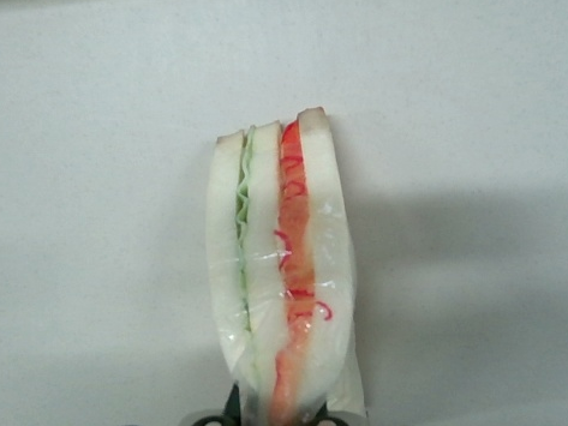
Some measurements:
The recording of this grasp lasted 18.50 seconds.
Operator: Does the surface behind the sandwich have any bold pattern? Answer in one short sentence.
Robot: No, it is a plain, pale surface with no bold pattern.
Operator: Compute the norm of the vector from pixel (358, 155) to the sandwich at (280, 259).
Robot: Roughly 0.077 m
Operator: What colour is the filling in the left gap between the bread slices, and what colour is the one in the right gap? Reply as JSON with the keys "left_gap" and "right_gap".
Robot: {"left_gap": "green", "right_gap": "red-orange"}
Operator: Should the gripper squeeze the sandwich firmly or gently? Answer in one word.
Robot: Gently
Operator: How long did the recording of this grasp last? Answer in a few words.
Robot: 18.50 seconds
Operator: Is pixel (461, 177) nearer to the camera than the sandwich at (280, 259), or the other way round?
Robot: The sandwich at (280, 259)
